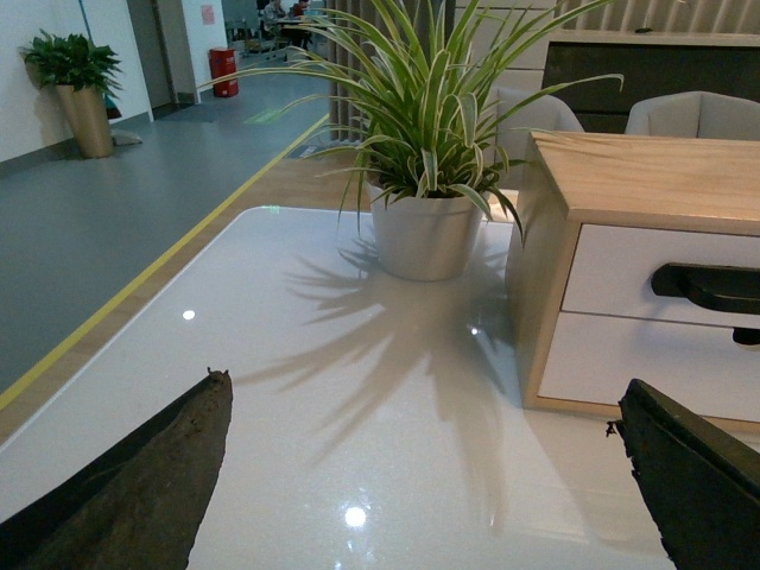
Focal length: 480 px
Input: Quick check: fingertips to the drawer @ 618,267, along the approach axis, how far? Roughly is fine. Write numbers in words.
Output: twenty-five centimetres
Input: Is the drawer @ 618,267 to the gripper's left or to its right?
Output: right
